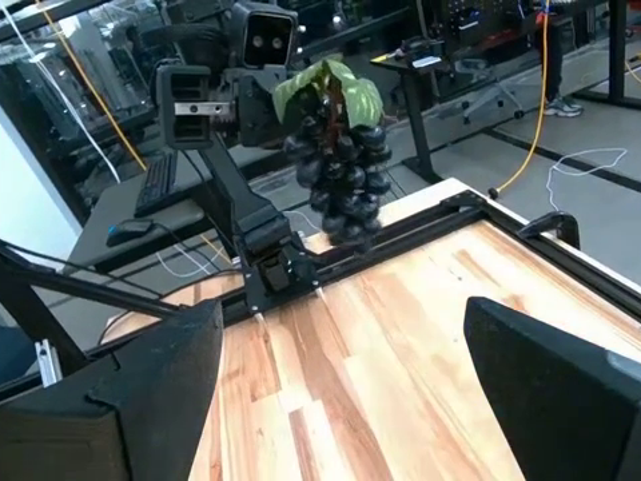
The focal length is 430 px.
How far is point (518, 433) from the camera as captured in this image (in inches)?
3.35

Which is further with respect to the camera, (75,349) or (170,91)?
(75,349)

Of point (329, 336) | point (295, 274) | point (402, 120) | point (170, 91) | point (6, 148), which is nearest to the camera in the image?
point (170, 91)

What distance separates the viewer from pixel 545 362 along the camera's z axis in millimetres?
76

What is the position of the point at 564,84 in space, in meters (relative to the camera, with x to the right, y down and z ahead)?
(2.023, -1.295, 3.620)

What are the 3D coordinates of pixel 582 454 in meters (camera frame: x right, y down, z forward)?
(0.041, 0.034, 0.069)

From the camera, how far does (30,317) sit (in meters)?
0.628

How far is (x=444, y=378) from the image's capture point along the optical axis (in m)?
0.504

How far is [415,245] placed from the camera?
746 millimetres

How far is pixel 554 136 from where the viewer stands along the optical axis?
9.561ft

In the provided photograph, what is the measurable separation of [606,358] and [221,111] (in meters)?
0.313

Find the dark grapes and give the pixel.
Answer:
(339, 169)

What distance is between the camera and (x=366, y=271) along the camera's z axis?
0.729 m

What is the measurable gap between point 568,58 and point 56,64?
4.365 m

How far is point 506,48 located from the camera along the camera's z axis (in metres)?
2.434

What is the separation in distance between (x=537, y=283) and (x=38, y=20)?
3742 millimetres

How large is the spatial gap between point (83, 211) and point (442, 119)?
304.3cm
